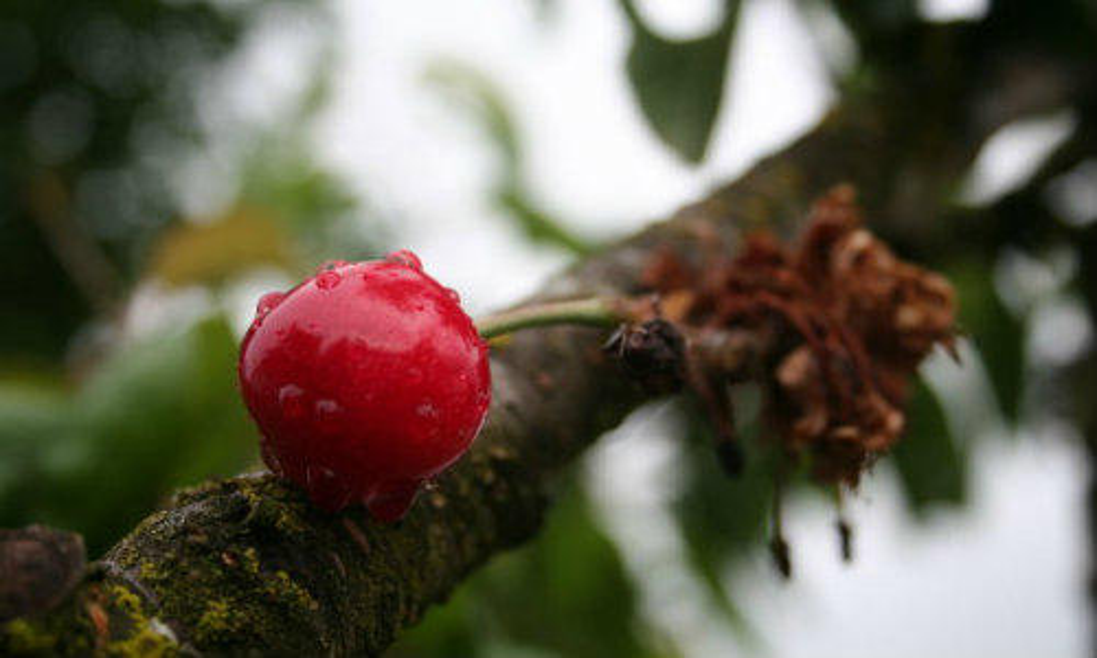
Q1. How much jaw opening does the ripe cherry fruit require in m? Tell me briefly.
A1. roughly 0.020 m

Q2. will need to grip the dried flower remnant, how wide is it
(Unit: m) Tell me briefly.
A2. Somewhere near 0.028 m.

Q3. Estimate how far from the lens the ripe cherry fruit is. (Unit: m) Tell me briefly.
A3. It's roughly 0.111 m from the lens.

